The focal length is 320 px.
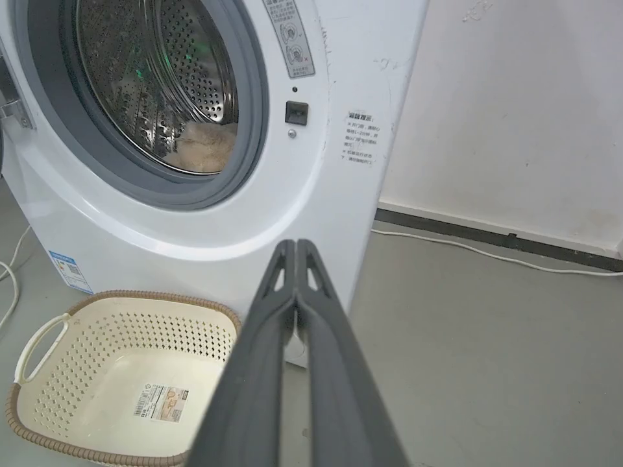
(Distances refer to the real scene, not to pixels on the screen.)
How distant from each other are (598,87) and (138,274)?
3.173 ft

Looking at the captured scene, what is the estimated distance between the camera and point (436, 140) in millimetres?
806

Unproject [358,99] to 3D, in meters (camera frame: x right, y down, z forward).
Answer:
(0.040, -0.115, 0.276)

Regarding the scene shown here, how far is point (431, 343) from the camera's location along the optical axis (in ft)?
2.254

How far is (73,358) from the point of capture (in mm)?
491

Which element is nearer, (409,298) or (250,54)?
(250,54)

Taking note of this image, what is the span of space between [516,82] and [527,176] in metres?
0.229

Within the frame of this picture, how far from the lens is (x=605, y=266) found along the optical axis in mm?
870

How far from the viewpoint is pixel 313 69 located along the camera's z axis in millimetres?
288

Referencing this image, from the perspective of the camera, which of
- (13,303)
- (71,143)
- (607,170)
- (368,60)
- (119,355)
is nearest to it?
(368,60)

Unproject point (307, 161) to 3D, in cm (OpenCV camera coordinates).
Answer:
(-0.5, -7.8, 34.3)

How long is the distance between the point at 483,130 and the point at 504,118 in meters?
0.047

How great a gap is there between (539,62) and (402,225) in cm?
49.1

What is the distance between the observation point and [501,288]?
819 mm

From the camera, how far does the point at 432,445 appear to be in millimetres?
537

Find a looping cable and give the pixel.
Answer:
(14, 300)

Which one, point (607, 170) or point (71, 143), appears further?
point (607, 170)

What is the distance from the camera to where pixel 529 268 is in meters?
0.874
